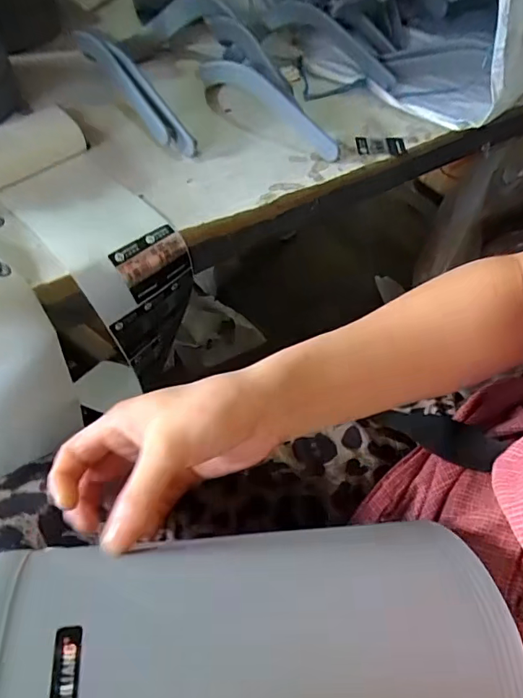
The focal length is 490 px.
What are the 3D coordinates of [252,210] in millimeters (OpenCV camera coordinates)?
(-8, -135, 473)

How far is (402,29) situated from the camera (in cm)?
68.8

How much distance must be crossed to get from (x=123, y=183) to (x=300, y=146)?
191mm

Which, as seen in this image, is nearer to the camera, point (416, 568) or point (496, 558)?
point (416, 568)

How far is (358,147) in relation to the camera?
21.12 inches

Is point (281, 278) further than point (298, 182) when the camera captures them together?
Yes

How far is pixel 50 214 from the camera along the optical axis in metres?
0.452

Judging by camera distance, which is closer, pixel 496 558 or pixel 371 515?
pixel 496 558

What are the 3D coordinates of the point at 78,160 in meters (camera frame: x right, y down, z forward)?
(-0.184, -0.189, 0.493)

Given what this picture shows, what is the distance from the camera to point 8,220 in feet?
1.452

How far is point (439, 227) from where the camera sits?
0.674 meters

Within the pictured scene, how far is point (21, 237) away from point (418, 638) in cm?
42.9

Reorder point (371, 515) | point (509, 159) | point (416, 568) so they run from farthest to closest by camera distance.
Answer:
point (509, 159)
point (371, 515)
point (416, 568)

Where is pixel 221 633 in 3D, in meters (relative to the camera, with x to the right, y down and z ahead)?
(-0.020, 0.142, 0.240)

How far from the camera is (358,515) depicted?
37.5 cm

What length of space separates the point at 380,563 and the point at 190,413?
0.465ft

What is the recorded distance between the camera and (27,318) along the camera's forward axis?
0.398m

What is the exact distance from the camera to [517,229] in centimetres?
78.3

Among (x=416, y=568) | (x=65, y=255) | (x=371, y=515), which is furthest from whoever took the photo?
(x=65, y=255)

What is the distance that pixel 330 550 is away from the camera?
0.940 ft

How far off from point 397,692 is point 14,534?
248 mm

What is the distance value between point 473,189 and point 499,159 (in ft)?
0.151

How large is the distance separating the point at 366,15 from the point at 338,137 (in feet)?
0.646
